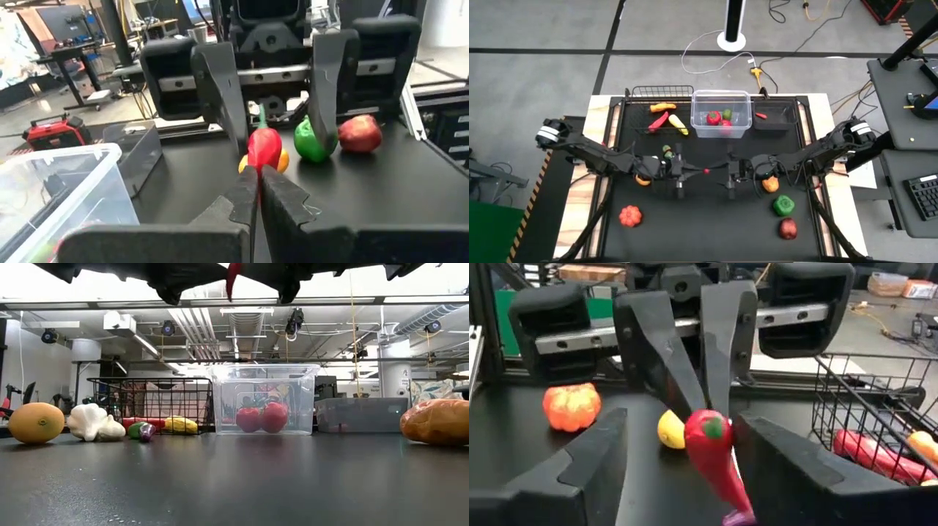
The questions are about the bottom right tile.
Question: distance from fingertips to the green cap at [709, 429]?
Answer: 1.2 cm

